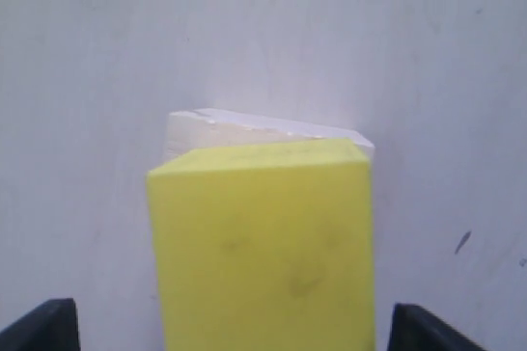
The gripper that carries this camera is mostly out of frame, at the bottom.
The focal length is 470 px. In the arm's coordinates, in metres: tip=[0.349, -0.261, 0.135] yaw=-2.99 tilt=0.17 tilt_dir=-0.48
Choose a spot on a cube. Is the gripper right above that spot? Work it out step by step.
Cube: at (262, 227)
Spot straight below the gripper: (245, 317)
Error right in the image ≈ 0.004 m
Error up in the image ≈ 0.026 m
Image right, in the arm's axes = (cos(yaw), sin(yaw)) = (cos(-2.99), sin(-2.99)) = (-0.989, -0.151)
Image up, in the arm's axes = (-sin(yaw), cos(yaw)) = (0.151, -0.989)
Move = error right × image right + error up × image up = 0.004 × (-0.989, -0.151) + 0.026 × (0.151, -0.989) = (0.000, -0.026) m
Target = tip + move = (0.349, -0.261) + (0.000, -0.026) = (0.349, -0.287) m
Distance to move = √(0.000² + (-0.026)²) = 0.026 m
Lined up (within 0.02 m)? 0.026 ≥ 0.02, so no
